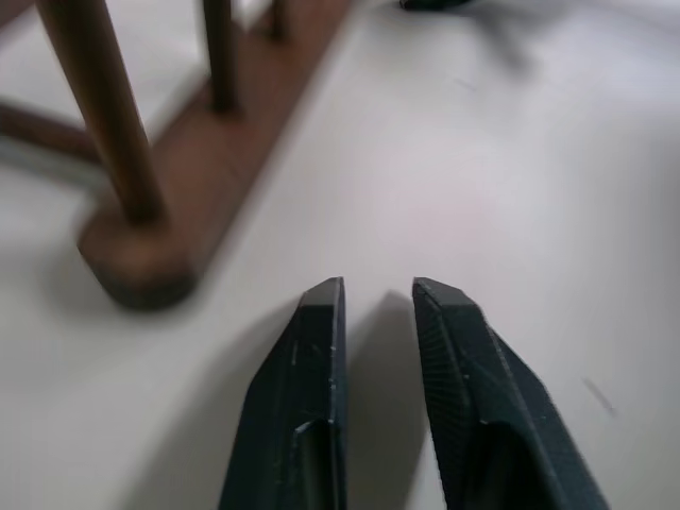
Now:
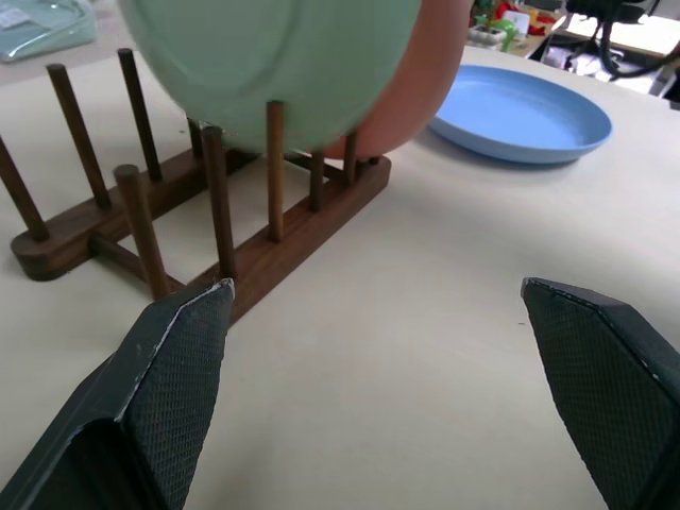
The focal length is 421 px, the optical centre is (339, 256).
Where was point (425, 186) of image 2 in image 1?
out of view
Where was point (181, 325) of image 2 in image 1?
on the gripper
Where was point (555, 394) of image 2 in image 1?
on the gripper
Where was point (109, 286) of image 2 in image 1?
out of view
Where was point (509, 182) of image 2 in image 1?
out of view
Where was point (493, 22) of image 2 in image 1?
out of view
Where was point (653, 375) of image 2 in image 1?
on the gripper
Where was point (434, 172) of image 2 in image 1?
out of view
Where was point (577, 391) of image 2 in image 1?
on the gripper
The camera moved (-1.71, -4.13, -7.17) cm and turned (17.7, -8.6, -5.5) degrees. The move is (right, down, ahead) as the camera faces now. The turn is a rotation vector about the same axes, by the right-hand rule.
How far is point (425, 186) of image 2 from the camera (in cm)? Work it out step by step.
In image 1: out of view, so can't triangulate
Depth ~ 32.9 cm
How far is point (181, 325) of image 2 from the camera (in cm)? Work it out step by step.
In image 1: it moves with the camera, so can't triangulate
Depth ~ 7.3 cm
